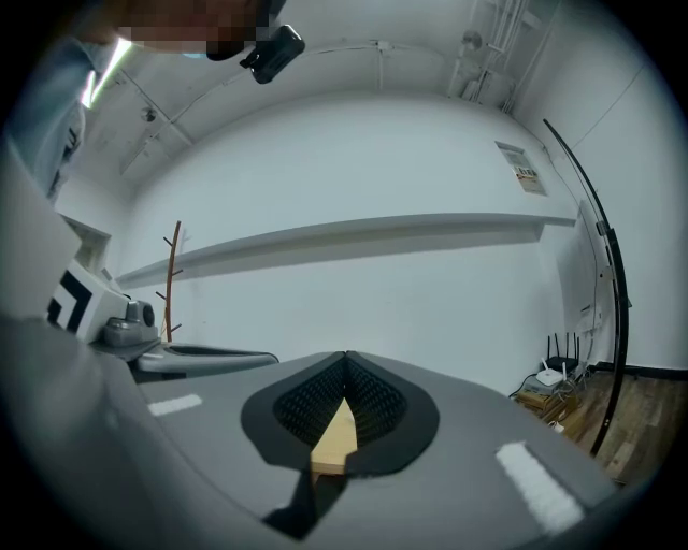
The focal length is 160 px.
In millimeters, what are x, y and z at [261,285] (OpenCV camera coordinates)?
(-521, 84, 944)

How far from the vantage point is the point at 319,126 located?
1024 millimetres

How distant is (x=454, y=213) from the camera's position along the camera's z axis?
0.749 m

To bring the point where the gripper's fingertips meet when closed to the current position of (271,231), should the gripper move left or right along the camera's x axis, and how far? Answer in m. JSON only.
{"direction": "left", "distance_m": 0.399}

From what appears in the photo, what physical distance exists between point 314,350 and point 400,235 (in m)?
0.813

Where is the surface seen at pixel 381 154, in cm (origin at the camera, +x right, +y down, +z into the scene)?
(22.5, -74.6, 88.7)

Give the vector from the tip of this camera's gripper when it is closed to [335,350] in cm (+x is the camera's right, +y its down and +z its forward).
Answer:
(-4.4, 36.9, 70.9)

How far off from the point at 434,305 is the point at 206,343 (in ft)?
5.003

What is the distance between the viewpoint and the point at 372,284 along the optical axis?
870 millimetres

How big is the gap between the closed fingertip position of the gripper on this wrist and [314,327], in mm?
807

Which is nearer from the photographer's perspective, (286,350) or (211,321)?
(286,350)

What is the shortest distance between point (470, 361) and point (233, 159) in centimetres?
223.1

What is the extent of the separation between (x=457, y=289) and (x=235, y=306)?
135.7cm

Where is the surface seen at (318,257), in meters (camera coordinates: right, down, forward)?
(-0.157, -0.085, 0.939)

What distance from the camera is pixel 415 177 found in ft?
2.692

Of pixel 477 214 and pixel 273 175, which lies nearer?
pixel 477 214

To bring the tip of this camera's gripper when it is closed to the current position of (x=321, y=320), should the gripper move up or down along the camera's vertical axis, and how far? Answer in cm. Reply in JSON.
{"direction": "down", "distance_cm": 21.4}

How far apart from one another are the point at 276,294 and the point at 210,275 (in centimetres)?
61.9

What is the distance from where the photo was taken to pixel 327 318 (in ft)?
2.816

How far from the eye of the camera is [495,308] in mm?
747

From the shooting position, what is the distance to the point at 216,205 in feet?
3.120

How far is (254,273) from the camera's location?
38.04 inches

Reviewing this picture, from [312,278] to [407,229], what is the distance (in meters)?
0.632

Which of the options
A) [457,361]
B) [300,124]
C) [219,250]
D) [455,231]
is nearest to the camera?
[457,361]

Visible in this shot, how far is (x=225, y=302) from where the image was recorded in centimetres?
95.1

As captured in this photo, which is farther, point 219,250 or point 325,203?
point 219,250

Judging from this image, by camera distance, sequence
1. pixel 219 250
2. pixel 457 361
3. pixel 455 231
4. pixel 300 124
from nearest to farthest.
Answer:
pixel 457 361, pixel 455 231, pixel 219 250, pixel 300 124
